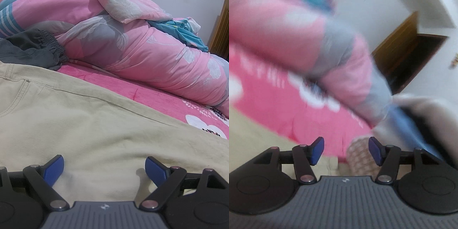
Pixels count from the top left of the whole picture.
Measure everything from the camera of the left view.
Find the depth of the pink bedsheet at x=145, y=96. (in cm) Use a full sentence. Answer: The range from the camera to the pink bedsheet at x=145, y=96 is 41.8 centimeters.
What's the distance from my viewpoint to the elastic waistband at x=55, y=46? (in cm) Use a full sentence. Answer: The elastic waistband at x=55, y=46 has a depth from the camera of 38.5 centimeters.
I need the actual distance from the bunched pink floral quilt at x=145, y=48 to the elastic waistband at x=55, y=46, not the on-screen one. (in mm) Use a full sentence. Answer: A string stretched from the bunched pink floral quilt at x=145, y=48 to the elastic waistband at x=55, y=46 would measure 260 millimeters.
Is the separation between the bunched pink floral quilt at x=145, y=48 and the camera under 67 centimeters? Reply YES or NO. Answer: YES
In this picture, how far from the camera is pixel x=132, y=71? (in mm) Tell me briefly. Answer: Pixel x=132, y=71 appears at a camera distance of 472 millimeters.
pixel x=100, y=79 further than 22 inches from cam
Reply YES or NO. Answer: NO
